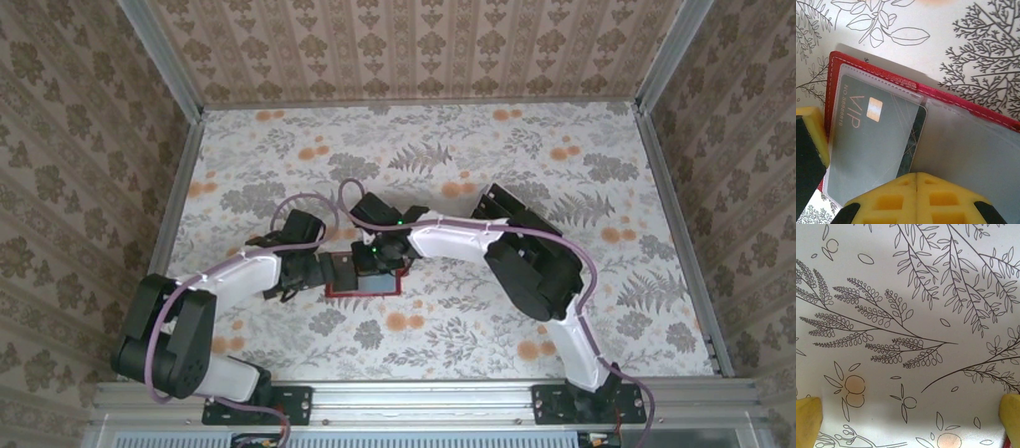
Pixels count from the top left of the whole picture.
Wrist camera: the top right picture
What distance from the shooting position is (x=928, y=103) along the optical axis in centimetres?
8.5

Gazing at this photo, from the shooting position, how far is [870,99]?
0.10 m

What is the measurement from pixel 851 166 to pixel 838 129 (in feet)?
0.08

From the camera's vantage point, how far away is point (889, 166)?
103 millimetres

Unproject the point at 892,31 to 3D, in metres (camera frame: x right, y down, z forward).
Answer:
(-0.008, -0.040, 0.090)

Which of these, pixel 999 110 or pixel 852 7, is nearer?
pixel 999 110

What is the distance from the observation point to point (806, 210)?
0.532 ft

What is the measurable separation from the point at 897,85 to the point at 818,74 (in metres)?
0.06

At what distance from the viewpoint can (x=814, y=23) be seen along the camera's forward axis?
0.11 metres

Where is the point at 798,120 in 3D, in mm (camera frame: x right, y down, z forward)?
(-51, 4, 86)

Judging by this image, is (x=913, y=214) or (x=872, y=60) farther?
(x=872, y=60)

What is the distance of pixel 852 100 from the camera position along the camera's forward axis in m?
0.10

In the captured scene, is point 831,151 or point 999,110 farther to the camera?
point 831,151

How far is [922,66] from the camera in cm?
8.6

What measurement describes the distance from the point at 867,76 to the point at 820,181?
0.07 metres

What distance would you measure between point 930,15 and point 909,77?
0.096 feet

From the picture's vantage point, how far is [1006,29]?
6.7cm
